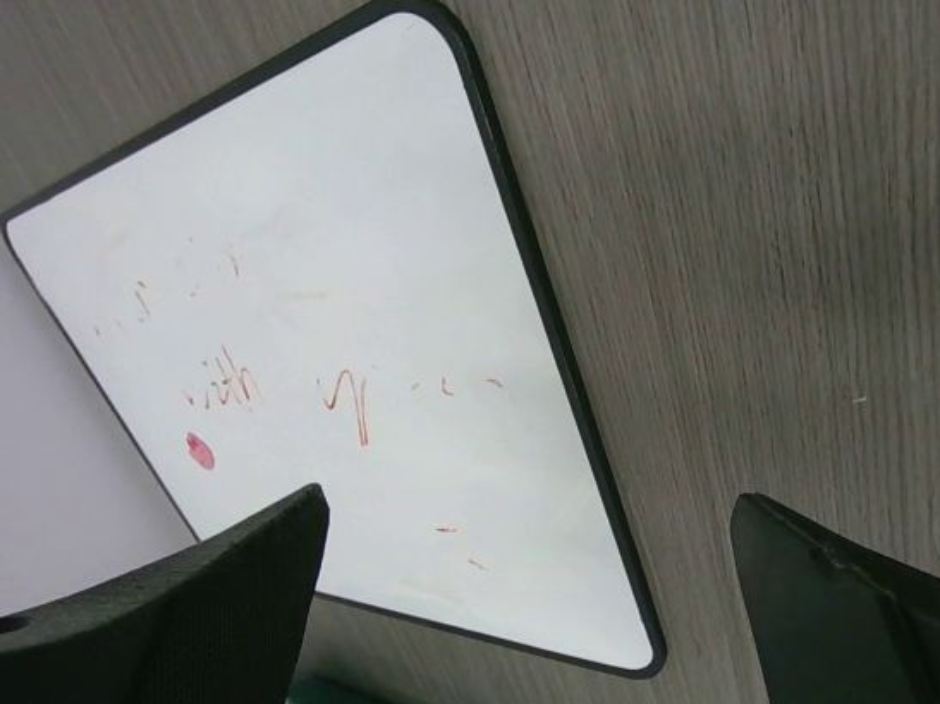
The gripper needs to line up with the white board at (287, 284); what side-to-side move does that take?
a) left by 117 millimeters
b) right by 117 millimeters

a

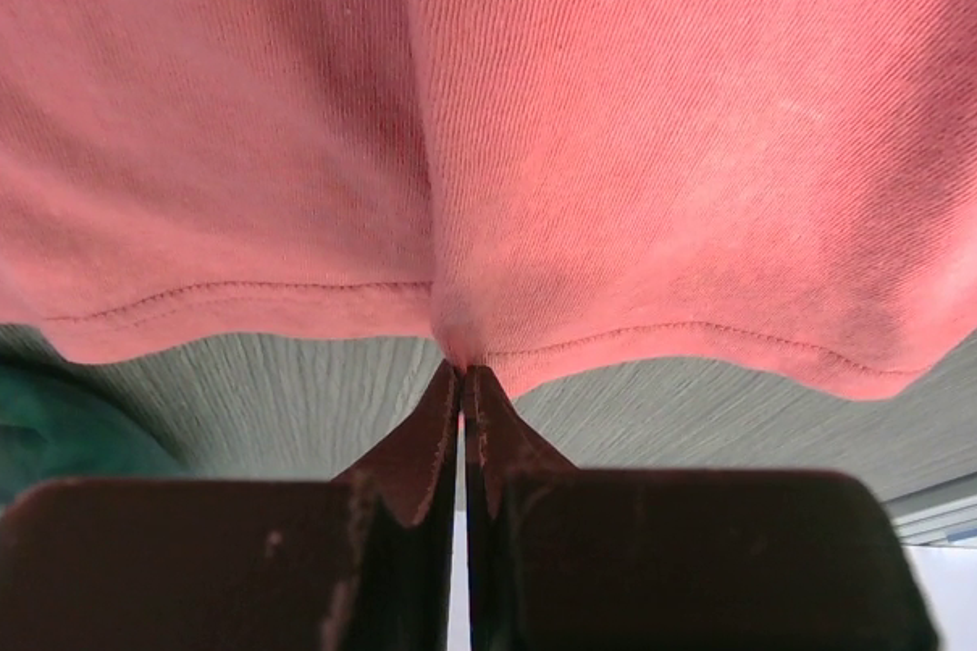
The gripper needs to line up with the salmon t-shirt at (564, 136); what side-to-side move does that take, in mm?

right by 17 millimeters

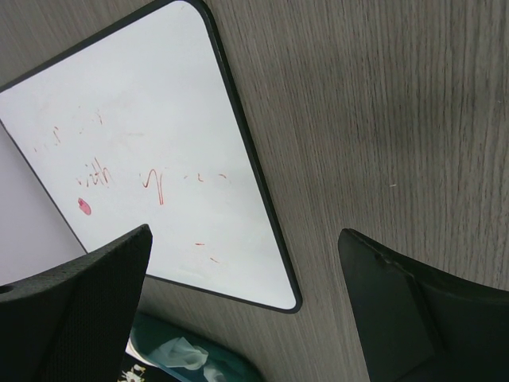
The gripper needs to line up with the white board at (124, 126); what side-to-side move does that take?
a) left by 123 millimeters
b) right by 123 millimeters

a

